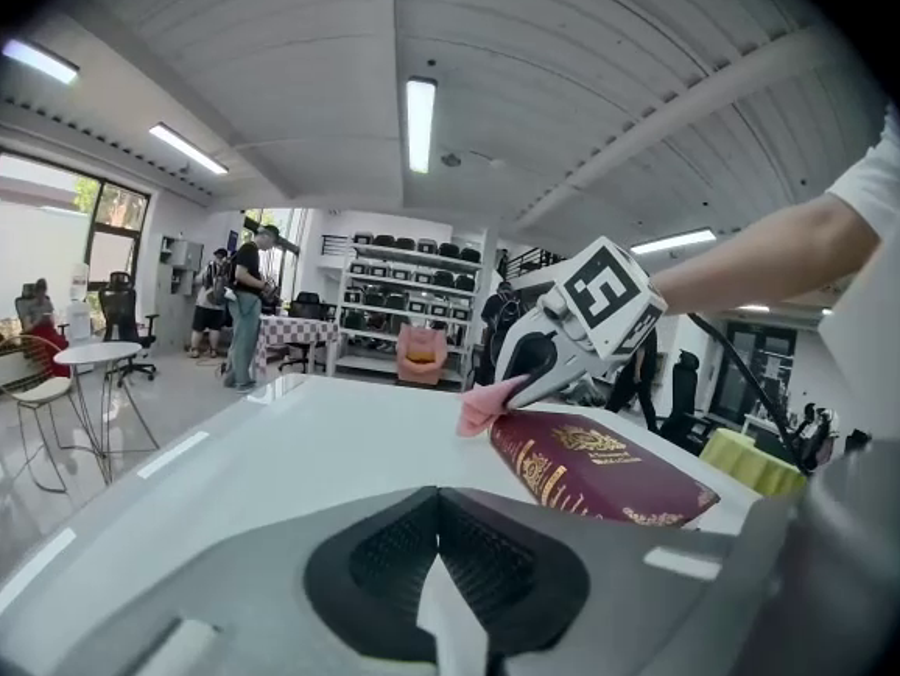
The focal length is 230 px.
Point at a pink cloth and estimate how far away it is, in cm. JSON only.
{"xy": [486, 401], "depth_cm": 27.2}
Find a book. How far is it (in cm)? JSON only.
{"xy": [580, 466], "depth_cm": 18.0}
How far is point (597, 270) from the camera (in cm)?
17.5
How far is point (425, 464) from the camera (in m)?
0.245
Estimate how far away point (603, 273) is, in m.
0.171
